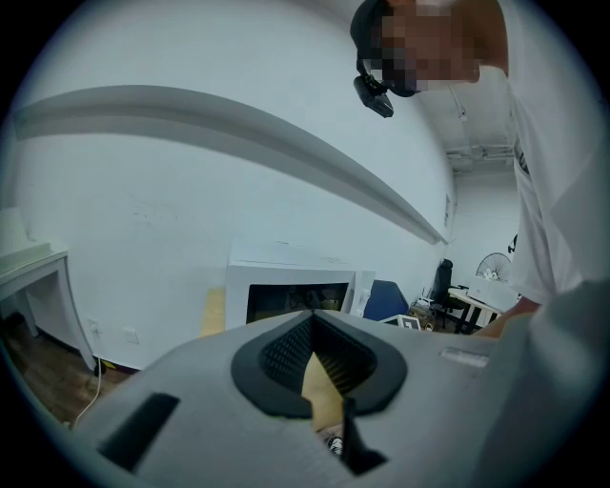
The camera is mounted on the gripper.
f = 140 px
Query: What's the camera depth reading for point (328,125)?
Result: 56.9 cm
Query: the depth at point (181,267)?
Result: 50.3 cm
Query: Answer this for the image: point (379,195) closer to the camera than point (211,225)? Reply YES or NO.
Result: NO
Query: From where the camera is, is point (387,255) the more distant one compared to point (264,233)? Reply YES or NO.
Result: YES
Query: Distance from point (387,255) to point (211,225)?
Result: 138.0 cm
